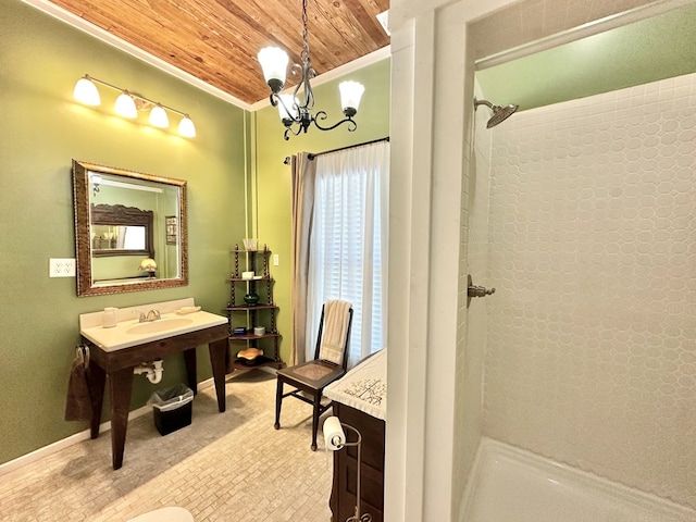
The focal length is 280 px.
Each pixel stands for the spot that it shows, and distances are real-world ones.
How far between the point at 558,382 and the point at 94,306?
2.97 m

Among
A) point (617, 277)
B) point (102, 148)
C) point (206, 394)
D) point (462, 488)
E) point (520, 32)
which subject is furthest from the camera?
point (206, 394)

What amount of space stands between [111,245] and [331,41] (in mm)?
2213

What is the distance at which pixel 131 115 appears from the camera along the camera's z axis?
6.66 ft

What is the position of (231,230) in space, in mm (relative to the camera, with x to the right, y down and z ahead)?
(-1219, -323, 2908)

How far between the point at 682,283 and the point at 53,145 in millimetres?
3462

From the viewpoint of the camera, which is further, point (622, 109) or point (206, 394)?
point (206, 394)

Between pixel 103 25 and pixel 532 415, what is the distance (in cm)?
363

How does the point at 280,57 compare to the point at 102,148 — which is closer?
the point at 280,57

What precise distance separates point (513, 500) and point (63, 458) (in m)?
2.64

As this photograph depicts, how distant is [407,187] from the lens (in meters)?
0.75

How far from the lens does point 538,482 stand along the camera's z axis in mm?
1354

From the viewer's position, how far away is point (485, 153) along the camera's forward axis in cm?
132

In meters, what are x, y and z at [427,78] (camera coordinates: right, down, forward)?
(0.20, -0.46, 0.71)

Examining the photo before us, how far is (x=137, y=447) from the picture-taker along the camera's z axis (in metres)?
1.89

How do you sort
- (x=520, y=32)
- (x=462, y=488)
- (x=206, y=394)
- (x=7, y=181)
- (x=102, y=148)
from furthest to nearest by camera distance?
(x=206, y=394)
(x=102, y=148)
(x=7, y=181)
(x=462, y=488)
(x=520, y=32)

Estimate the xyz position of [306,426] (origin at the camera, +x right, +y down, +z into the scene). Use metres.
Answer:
(-0.32, 1.27, 2.13)

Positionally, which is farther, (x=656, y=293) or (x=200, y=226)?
(x=200, y=226)

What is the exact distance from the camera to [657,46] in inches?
47.0

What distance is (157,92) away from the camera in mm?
2285

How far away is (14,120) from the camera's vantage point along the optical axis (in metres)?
1.67

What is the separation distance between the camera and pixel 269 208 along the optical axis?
295cm

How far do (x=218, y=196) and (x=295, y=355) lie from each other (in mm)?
1721
